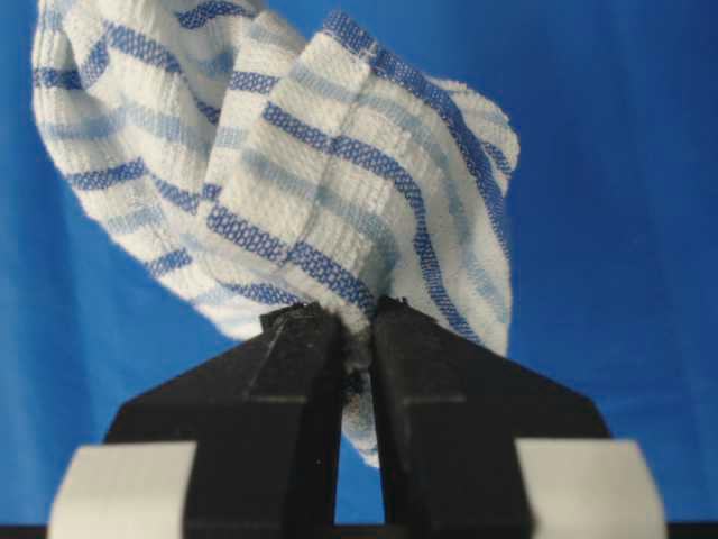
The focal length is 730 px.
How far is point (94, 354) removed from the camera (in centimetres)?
32.9

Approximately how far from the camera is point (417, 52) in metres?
0.337

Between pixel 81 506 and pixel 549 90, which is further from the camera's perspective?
pixel 549 90

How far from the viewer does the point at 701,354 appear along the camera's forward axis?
33.3cm

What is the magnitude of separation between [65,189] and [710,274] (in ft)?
0.985

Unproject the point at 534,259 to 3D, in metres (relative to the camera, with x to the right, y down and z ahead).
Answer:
(0.082, -0.010, 0.333)

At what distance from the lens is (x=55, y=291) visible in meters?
0.327

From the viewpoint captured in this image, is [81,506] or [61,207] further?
[61,207]

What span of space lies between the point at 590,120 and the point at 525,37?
50 mm

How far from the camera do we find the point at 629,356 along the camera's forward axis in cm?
33.2

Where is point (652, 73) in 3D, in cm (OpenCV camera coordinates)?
(14.0, -9.8, 34.3)

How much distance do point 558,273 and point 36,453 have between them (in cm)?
25.0

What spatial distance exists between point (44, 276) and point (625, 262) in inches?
10.44

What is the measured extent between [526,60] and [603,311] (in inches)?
4.83

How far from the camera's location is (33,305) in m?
0.325

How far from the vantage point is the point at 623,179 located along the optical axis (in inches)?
13.35

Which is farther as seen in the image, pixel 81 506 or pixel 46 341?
pixel 46 341

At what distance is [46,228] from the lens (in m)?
0.327

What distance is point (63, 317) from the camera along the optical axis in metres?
0.327

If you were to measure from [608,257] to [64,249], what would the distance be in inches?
9.80

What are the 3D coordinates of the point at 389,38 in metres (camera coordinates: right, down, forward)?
(0.016, -0.112, 0.336)
